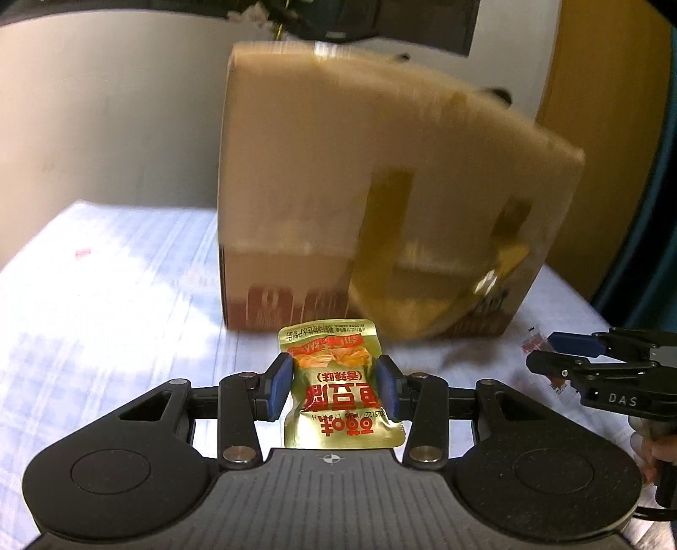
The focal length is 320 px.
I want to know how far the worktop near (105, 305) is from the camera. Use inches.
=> 10.7 inches
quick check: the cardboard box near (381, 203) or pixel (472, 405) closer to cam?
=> pixel (472, 405)
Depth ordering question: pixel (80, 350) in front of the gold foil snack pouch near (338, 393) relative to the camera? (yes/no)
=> no
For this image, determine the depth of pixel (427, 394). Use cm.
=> 9.1 centimeters
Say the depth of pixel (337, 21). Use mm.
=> 1175 millimeters
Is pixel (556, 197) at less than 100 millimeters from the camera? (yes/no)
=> no
